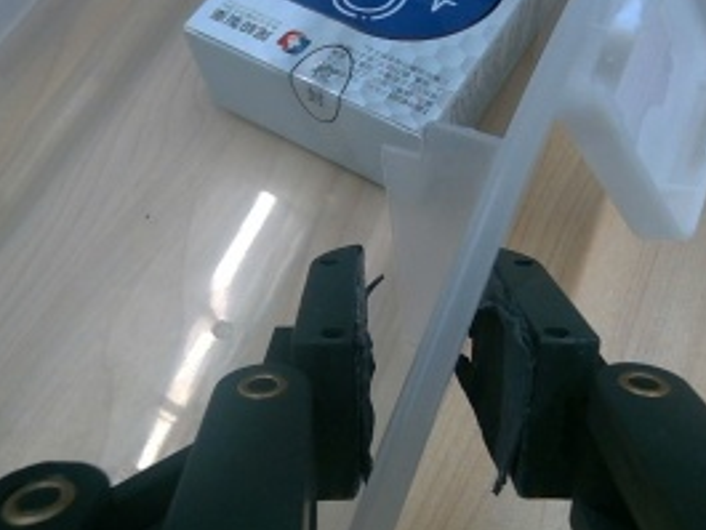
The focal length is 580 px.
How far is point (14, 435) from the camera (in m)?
0.172
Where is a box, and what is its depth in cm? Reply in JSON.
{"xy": [342, 65], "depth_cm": 16.9}
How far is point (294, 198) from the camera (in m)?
0.198
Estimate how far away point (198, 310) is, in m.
0.185
